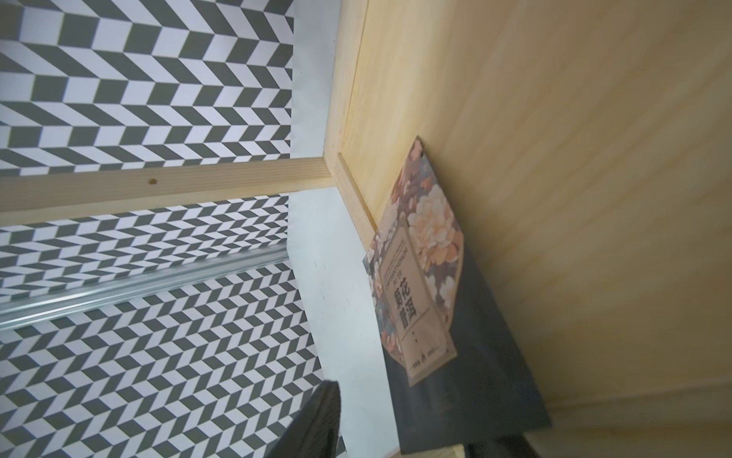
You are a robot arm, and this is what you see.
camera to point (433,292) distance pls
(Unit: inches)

3.7

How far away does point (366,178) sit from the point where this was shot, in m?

0.160

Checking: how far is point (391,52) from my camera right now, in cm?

11.6

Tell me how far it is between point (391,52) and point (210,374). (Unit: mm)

602

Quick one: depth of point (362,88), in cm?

14.5

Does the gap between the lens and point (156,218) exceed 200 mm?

Yes

